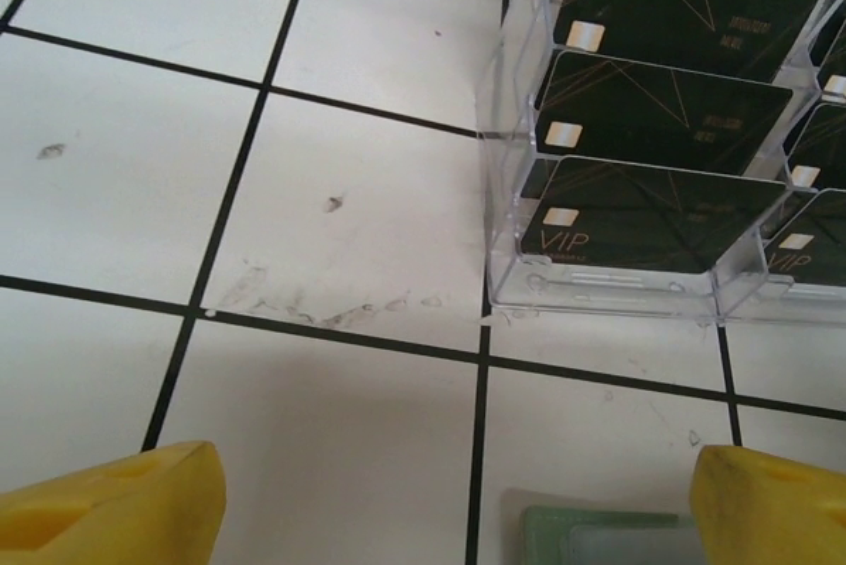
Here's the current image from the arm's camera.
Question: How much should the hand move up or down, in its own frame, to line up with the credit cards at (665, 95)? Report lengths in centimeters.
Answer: up 4.2 centimeters

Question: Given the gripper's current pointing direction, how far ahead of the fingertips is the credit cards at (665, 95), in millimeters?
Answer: roughly 119 millimeters

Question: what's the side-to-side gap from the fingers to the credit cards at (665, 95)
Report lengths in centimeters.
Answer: right 6.8 centimeters

